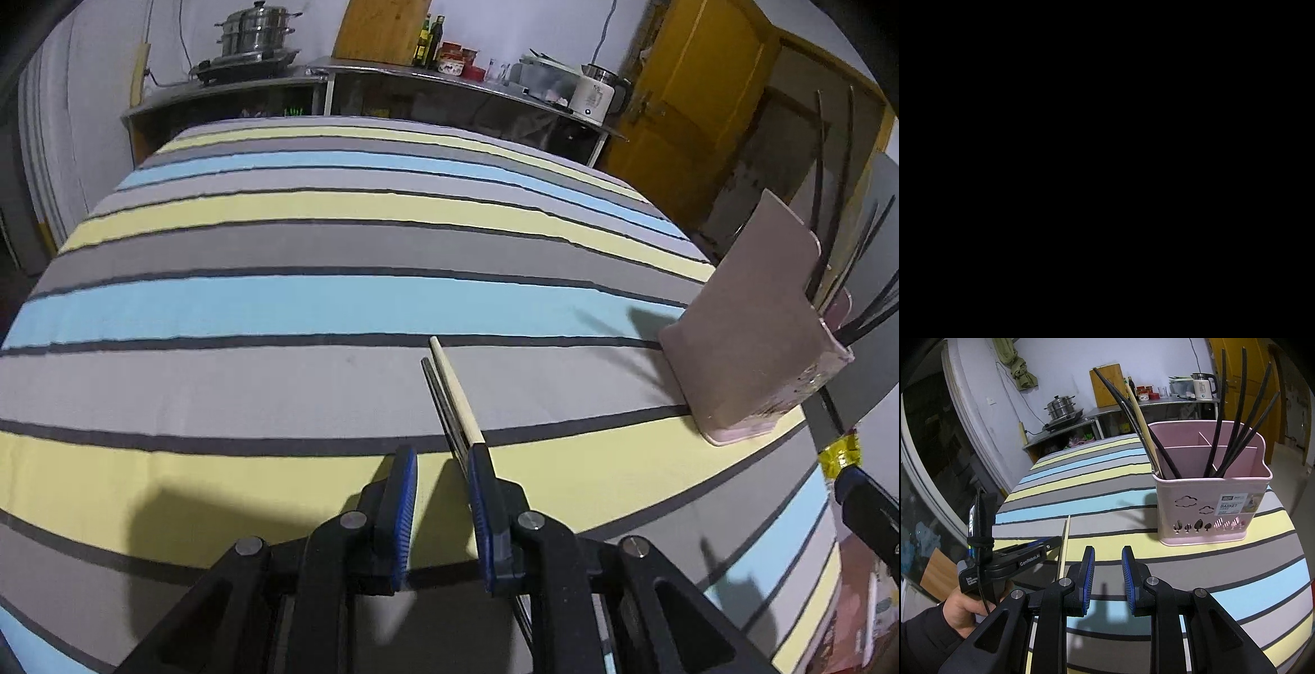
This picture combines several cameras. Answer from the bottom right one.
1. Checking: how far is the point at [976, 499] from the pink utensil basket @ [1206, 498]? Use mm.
~247 millimeters.
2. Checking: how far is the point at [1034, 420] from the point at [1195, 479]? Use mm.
~1812 millimeters.
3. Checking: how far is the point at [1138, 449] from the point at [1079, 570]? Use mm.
~434 millimeters.
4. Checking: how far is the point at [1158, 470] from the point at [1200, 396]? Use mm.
~1261 millimeters.
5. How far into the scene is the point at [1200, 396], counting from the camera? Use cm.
~81.5 centimeters.
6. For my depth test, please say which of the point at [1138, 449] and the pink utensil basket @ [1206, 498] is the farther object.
The point at [1138, 449].
